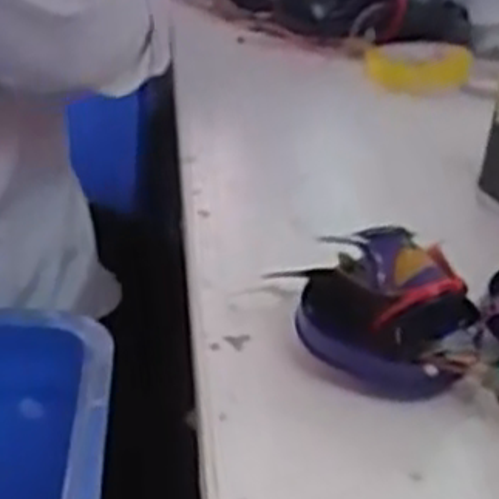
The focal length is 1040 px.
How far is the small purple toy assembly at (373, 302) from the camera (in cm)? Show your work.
Endpoints: (326, 236), (432, 396)
Real span: about 11.5 cm
Span in the image = sqrt((432 - 326)^2 + (396 - 236)^2) = 192 px
Distance = focal length * real span / span in the image = 1040 * 11.5 / 192 = 62.3 cm
